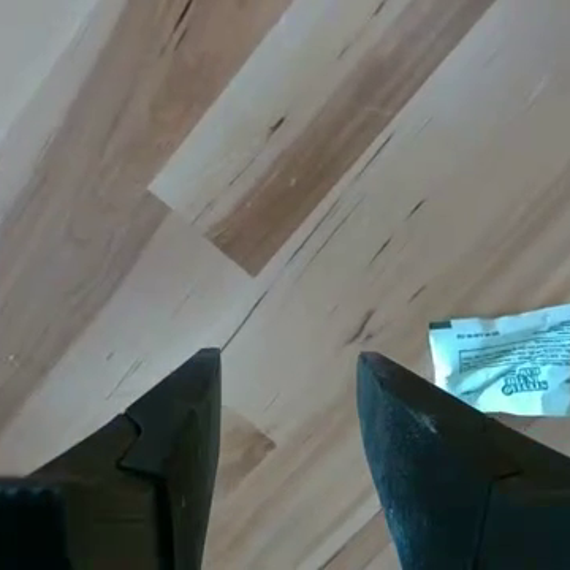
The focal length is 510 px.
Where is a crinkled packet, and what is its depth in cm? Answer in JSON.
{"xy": [521, 363], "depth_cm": 16.3}
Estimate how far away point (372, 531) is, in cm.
18.1
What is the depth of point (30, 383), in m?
0.174
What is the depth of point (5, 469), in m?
0.182
